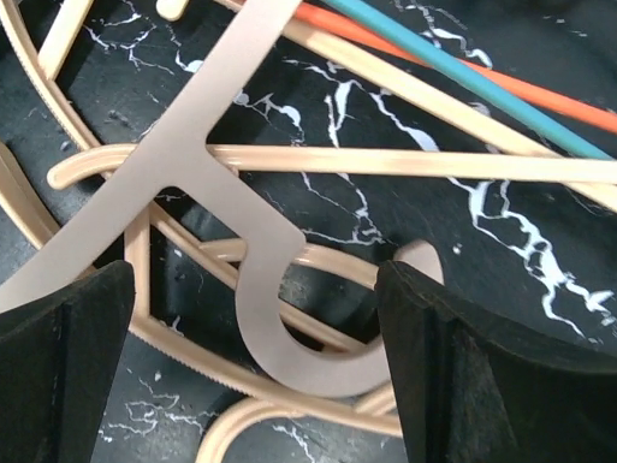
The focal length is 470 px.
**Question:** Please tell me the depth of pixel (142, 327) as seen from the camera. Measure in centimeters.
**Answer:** 17.1

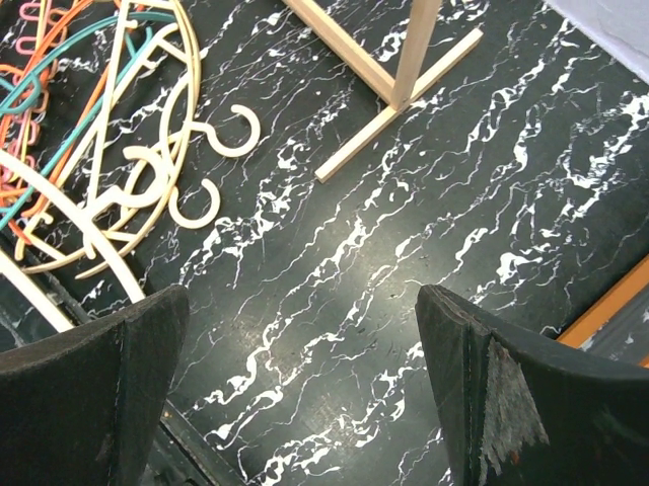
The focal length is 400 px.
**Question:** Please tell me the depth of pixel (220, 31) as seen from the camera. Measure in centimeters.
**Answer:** 53.3

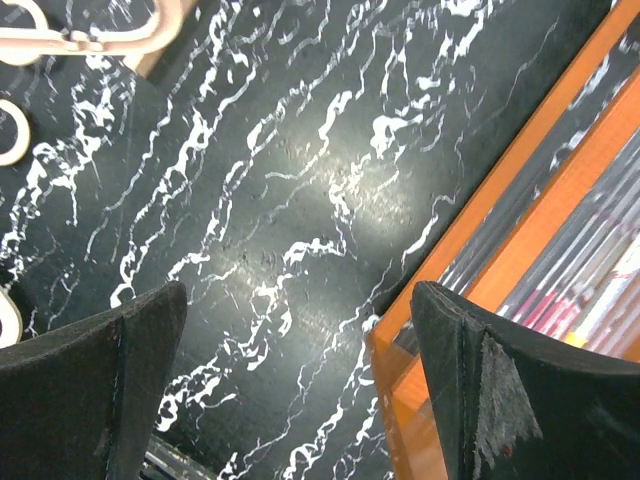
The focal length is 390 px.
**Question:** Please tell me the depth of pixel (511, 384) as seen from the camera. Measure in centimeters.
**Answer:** 7.6

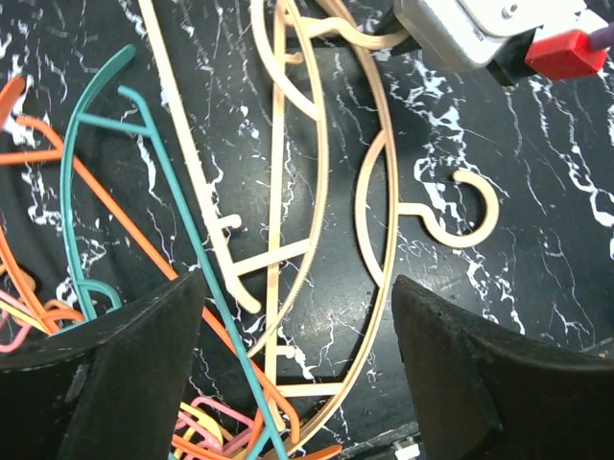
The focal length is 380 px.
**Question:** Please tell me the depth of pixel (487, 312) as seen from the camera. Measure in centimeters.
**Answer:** 33.4

